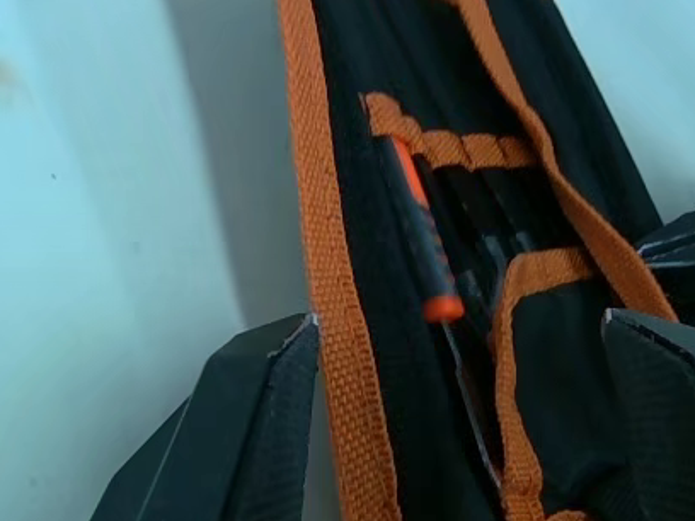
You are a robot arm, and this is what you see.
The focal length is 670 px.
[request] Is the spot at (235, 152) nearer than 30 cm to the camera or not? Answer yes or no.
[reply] Yes
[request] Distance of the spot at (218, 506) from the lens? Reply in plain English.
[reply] In camera coordinates, the spot at (218, 506) has a depth of 6.1 cm.
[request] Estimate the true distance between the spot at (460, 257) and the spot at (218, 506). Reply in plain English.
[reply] Between the spot at (460, 257) and the spot at (218, 506), the distance is 11.3 cm.
